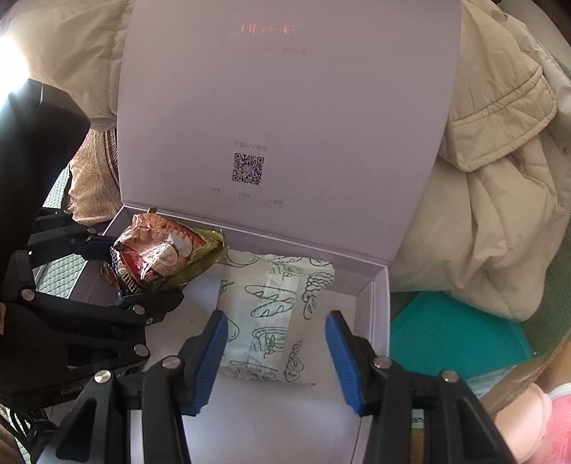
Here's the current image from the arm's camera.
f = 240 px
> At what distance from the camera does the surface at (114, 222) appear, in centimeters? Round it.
Approximately 16 cm
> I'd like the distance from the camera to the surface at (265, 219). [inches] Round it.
Approximately 6 in
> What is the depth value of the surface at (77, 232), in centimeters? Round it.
Approximately 11 cm
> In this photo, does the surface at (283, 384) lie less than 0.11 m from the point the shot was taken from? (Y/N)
N
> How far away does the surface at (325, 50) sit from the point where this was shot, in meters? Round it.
Approximately 0.10 m
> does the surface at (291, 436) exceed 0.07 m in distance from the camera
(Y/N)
Y
